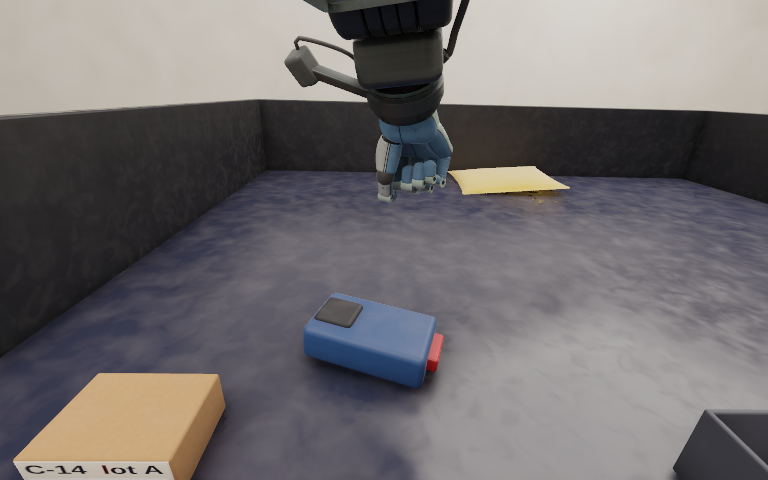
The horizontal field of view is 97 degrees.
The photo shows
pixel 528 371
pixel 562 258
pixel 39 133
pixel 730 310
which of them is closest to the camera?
pixel 528 371

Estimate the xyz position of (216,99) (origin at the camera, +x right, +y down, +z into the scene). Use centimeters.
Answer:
(-103.1, -86.5, 210.7)

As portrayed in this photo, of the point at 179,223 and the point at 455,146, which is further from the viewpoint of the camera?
the point at 455,146

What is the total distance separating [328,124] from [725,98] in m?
2.529

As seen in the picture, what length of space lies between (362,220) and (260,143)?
0.693m

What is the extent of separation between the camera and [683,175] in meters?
1.436

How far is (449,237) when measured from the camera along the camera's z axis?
0.799 m

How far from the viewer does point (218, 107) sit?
976 millimetres

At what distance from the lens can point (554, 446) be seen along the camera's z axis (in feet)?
1.081

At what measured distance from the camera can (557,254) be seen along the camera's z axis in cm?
72.7

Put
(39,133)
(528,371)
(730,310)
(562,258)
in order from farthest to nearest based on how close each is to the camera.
(562,258)
(730,310)
(39,133)
(528,371)

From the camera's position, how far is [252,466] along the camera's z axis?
0.305 meters

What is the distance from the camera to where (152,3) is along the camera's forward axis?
1.906 m

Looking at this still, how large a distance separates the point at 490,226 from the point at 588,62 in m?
1.837

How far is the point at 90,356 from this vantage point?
1.389 feet

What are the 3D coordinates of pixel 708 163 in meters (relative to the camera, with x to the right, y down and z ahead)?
(1.259, -0.297, 1.328)

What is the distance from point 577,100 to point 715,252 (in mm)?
1715

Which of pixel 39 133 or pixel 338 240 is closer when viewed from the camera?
pixel 39 133

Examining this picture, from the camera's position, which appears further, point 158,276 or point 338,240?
point 338,240

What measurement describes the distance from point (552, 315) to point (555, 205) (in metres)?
0.630

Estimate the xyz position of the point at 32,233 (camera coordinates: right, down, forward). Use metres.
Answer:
(-0.466, -0.009, 0.454)

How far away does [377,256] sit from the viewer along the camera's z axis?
69.8cm

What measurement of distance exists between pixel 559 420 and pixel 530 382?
5.1 cm
